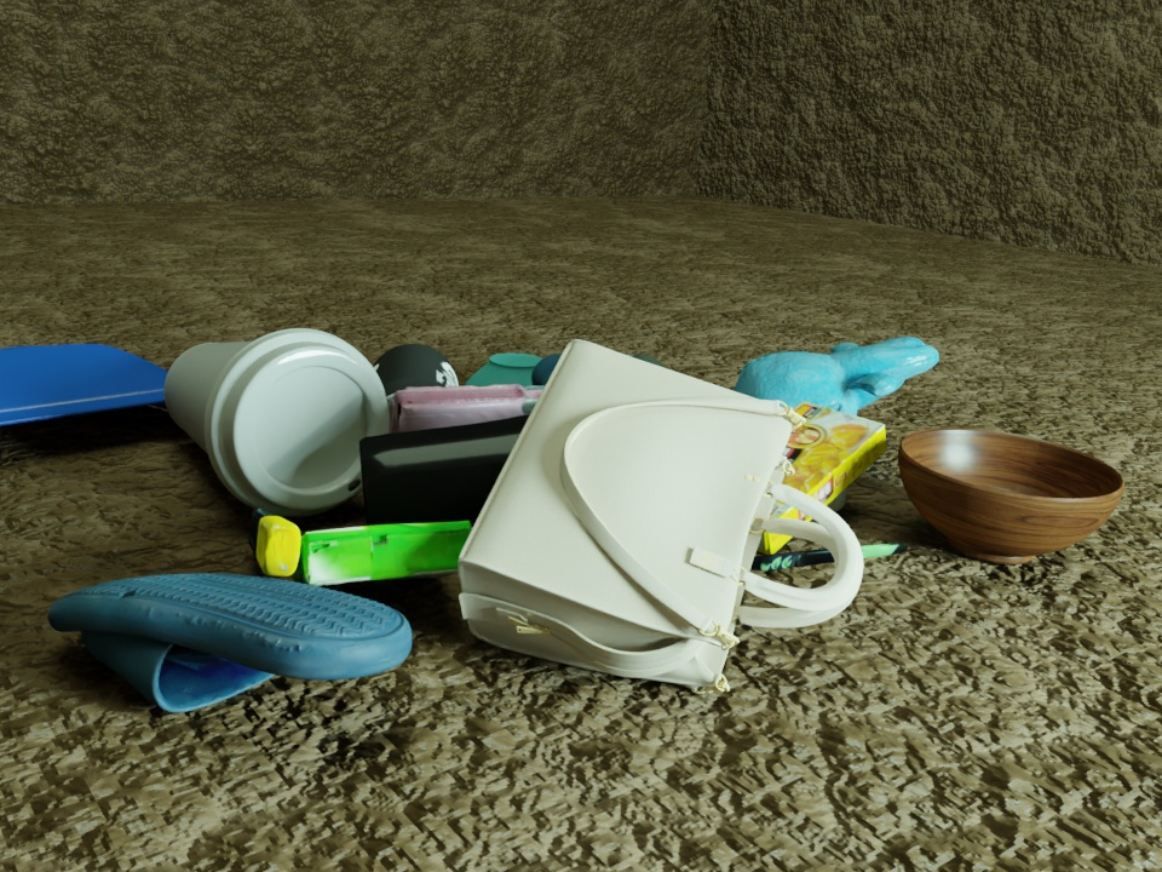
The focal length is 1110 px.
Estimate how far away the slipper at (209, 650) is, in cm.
55.4
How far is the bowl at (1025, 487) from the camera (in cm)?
78.5
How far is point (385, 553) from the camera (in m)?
0.624
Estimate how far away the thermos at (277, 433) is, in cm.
83.8
